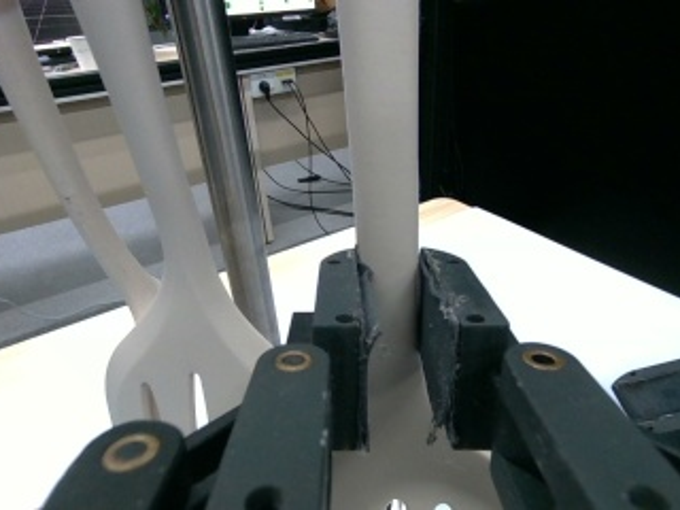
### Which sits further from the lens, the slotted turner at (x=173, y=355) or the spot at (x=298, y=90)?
Of the spot at (x=298, y=90) and the slotted turner at (x=173, y=355), the one sitting further away is the spot at (x=298, y=90).

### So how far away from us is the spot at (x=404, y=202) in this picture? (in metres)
The camera sees the spot at (x=404, y=202) at a depth of 0.090 m.

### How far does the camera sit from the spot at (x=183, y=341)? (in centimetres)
The spot at (x=183, y=341) has a depth from the camera of 14.9 cm.

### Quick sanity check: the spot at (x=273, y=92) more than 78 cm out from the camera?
yes

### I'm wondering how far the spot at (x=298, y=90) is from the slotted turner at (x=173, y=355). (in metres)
The vector from the slotted turner at (x=173, y=355) to the spot at (x=298, y=90) has a length of 1.554 m.

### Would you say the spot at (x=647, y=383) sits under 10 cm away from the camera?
no

